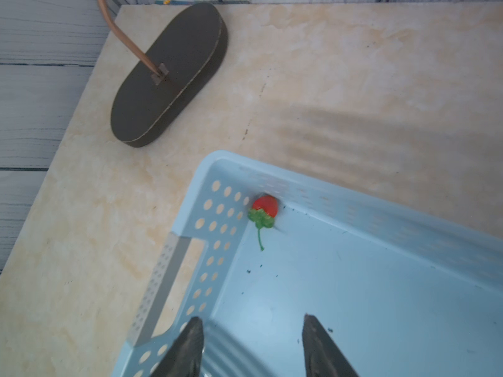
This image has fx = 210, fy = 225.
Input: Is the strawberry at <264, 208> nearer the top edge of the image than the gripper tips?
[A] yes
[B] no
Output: A
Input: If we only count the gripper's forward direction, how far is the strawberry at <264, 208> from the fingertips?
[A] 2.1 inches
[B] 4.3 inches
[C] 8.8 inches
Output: B
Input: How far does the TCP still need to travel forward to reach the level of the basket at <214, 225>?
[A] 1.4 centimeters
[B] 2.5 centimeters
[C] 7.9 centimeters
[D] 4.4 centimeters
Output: C
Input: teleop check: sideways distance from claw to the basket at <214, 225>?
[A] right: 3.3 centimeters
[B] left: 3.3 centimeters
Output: B
